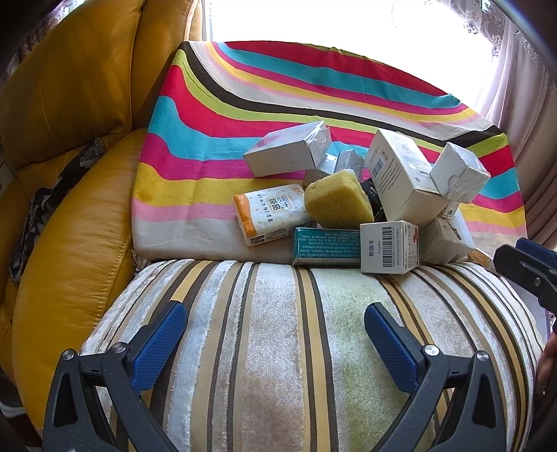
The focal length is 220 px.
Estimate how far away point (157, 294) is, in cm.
13.2
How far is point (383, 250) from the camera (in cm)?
15.1
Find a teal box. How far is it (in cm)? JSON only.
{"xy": [327, 245], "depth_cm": 18.4}
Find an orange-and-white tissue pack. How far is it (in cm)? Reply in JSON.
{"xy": [268, 212], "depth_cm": 19.7}
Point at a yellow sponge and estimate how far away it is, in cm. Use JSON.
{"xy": [338, 202], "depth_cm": 17.3}
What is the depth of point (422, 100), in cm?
48.1
